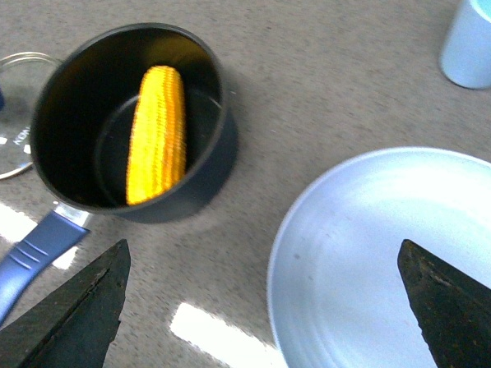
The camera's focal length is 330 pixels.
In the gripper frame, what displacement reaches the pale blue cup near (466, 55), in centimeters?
18.7 cm right; 2.1 cm up; 20.8 cm forward
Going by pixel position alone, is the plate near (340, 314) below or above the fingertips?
Below
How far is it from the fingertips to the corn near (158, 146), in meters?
0.206 m
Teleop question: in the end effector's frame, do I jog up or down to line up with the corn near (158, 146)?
Down
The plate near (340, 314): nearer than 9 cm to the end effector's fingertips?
No
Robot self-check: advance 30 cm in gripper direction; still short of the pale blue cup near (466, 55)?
No
